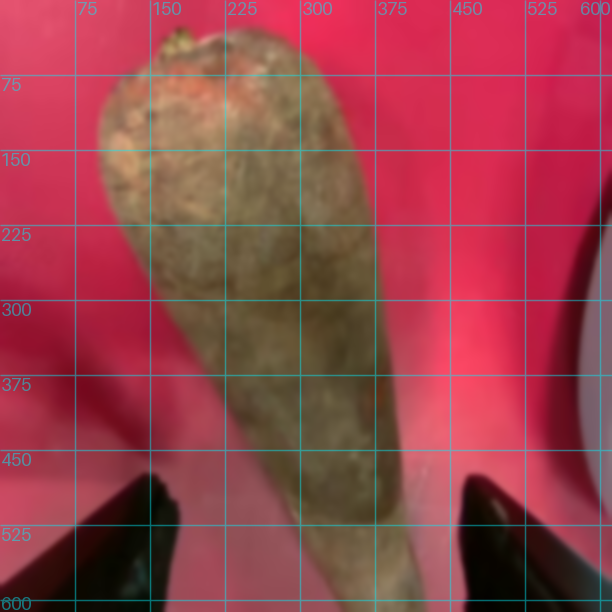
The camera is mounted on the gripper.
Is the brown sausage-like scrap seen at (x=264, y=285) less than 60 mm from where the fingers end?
yes

